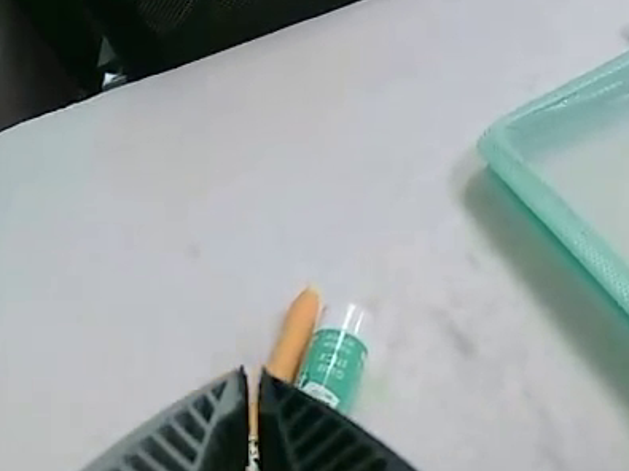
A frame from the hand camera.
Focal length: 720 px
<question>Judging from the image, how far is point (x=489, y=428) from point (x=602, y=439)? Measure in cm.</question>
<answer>Just about 2.8 centimeters.</answer>
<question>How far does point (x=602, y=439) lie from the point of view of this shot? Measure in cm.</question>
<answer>Depth: 19.6 centimeters.</answer>
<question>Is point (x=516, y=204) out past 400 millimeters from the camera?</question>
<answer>No.</answer>
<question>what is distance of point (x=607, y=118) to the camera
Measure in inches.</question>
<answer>Approximately 10.5 inches.</answer>
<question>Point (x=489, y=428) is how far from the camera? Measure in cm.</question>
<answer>Depth: 20.4 centimeters.</answer>
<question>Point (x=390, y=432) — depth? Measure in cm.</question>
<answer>21.0 centimeters, roughly.</answer>
